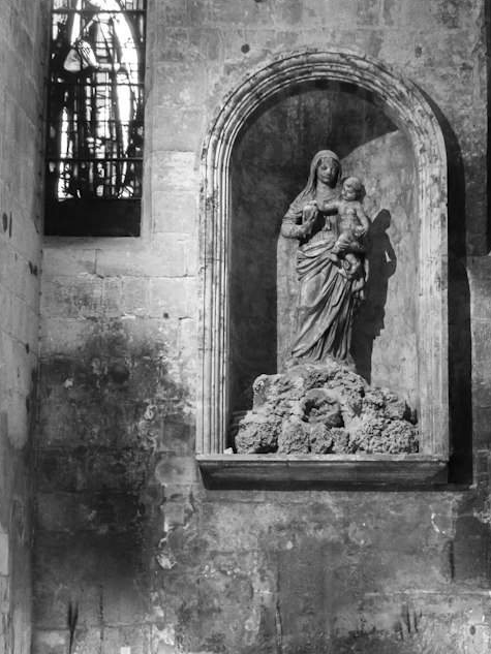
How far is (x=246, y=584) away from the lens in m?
10.4

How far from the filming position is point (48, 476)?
1059 centimetres

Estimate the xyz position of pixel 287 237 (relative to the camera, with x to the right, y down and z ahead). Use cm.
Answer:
(31, -67, 1107)

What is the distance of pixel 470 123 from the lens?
10905 millimetres

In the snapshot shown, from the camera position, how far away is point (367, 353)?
36.5 ft

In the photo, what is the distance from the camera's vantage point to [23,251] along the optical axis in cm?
1023

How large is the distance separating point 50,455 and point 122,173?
7.00 feet

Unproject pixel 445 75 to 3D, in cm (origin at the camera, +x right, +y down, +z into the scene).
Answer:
(147, -186, 1095)

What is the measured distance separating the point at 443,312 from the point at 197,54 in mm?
2668

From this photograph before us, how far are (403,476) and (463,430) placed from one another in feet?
1.83

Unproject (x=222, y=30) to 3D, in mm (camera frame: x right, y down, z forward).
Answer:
(-169, -2205, 11091)

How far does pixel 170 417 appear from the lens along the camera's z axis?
1063cm

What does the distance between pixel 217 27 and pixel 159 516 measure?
3612 mm

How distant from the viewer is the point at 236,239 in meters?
11.2

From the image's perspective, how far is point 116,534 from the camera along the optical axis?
1052 centimetres

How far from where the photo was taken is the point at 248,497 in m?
10.5

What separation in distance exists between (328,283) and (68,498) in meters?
2.37

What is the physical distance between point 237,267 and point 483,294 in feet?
6.08
